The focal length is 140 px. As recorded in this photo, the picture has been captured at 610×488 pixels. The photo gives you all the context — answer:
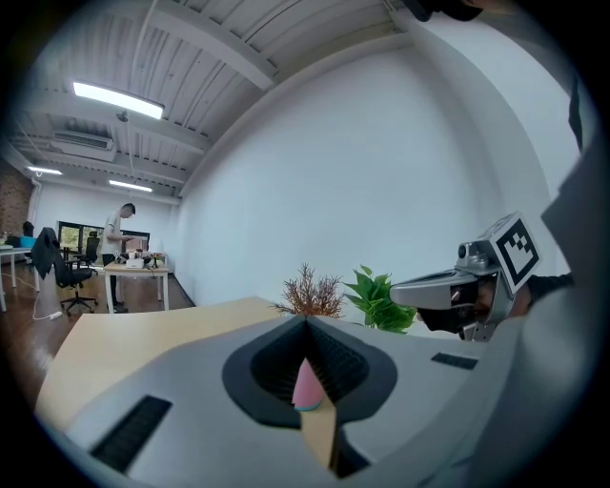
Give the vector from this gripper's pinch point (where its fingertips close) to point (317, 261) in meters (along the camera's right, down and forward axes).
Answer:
(0.056, 0.043, 0.667)

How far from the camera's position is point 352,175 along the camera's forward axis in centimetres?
70.9

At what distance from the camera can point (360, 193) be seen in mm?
676

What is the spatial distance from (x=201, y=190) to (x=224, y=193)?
1.130m

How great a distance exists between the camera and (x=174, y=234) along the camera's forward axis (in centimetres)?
348.1

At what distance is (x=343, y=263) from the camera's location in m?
0.696

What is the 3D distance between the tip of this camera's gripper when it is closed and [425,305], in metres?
0.125

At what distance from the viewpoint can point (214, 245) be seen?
1558mm

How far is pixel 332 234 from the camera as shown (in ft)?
2.444

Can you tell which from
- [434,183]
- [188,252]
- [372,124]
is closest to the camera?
[434,183]

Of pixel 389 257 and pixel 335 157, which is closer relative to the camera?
pixel 389 257

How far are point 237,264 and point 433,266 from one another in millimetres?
1363

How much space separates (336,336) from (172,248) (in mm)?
5173

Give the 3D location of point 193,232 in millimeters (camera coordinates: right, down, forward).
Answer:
(-1968, -209, 2151)

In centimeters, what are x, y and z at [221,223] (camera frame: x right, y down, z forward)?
(-97.0, -23.6, 150.7)

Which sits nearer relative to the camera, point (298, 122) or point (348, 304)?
point (348, 304)

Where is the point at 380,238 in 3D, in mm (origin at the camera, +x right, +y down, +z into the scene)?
(338, -24, 608)

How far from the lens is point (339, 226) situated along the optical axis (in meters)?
0.725

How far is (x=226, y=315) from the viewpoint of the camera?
61.2 centimetres

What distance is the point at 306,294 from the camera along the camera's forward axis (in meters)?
0.427

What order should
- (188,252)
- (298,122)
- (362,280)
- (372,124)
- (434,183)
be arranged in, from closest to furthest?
(362,280)
(434,183)
(372,124)
(298,122)
(188,252)

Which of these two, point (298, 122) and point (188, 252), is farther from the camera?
point (188, 252)

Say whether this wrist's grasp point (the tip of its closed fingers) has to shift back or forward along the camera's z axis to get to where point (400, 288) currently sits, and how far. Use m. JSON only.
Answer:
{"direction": "forward", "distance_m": 0.037}

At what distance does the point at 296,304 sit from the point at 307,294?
0.146 ft

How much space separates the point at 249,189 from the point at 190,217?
2165 mm

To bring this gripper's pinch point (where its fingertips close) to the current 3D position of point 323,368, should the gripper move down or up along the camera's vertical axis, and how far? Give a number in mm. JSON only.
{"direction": "down", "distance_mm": 29}

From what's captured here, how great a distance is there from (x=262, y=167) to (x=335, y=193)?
80.2 centimetres
